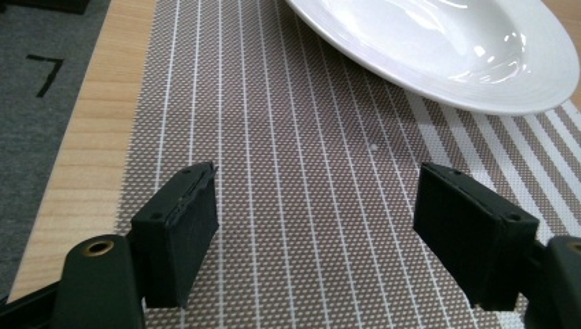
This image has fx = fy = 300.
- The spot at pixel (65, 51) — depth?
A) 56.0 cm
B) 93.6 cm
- B
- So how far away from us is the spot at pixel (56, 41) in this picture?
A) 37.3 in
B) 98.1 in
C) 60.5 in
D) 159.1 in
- A
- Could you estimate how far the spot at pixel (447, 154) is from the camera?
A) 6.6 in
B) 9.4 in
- A
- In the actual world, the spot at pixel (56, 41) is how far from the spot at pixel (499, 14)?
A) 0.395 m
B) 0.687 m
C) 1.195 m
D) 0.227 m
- C
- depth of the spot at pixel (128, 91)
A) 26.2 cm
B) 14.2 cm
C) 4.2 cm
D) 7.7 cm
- B
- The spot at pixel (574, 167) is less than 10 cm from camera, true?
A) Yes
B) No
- B
